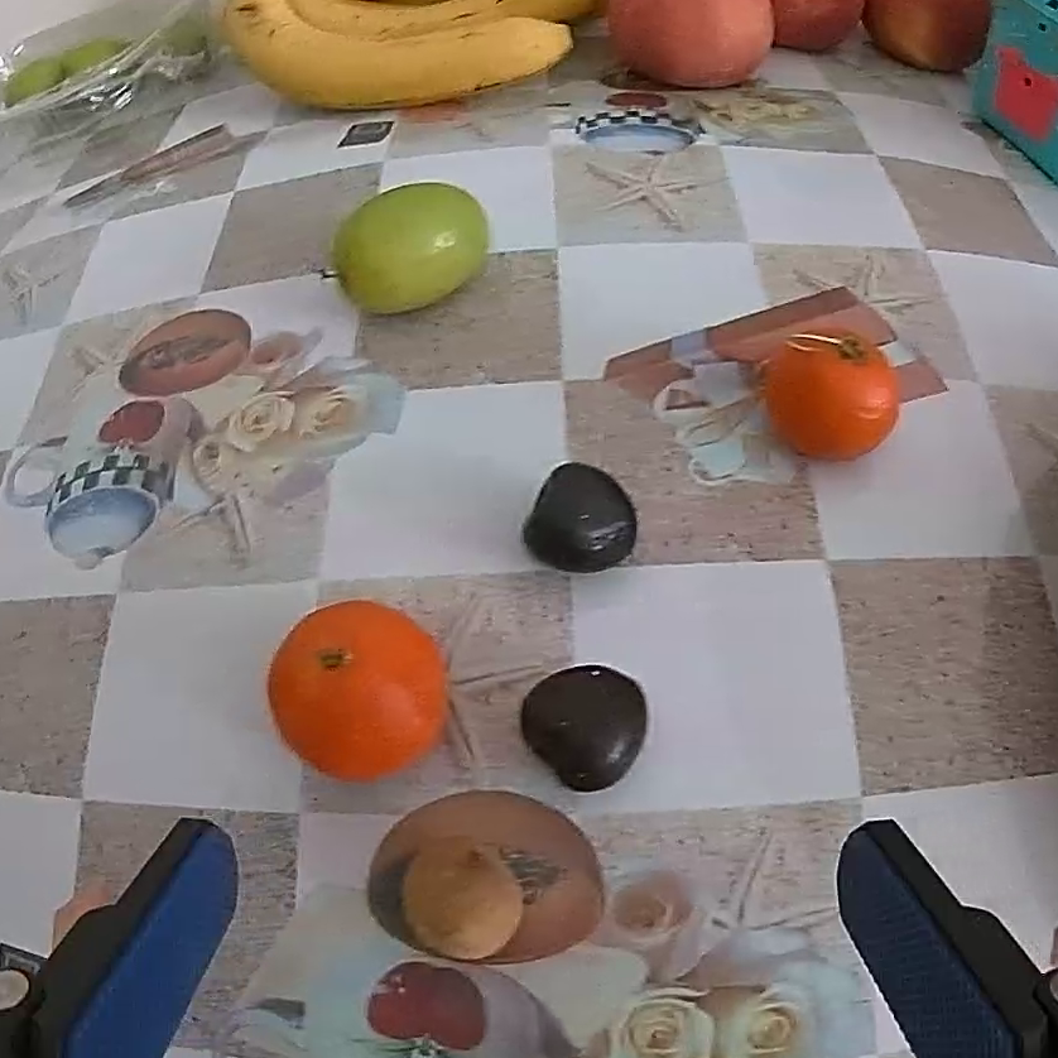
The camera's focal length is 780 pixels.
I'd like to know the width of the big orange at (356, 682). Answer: 3.8 cm
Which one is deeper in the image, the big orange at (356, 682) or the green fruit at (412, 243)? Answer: the green fruit
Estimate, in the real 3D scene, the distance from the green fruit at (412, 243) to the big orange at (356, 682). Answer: 13.5 cm
